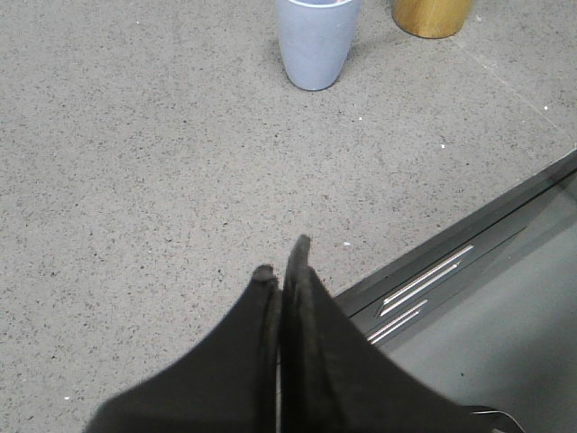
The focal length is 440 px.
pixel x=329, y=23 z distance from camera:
0.36 m
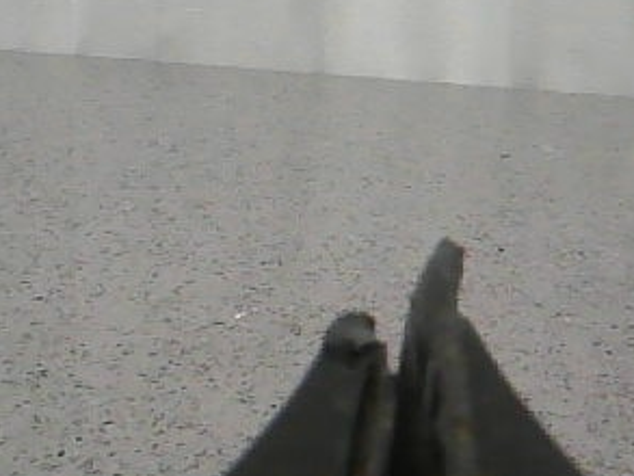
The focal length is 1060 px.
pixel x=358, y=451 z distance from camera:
0.09 m
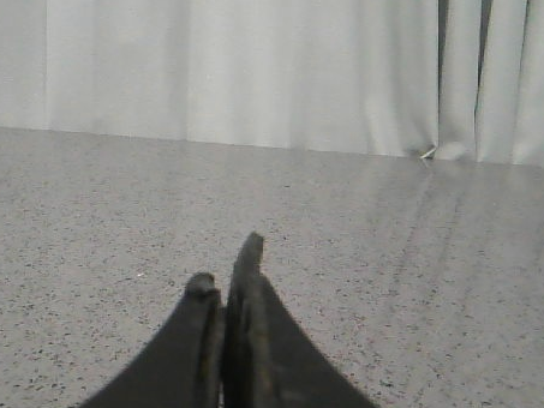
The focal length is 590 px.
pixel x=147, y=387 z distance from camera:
0.08 m
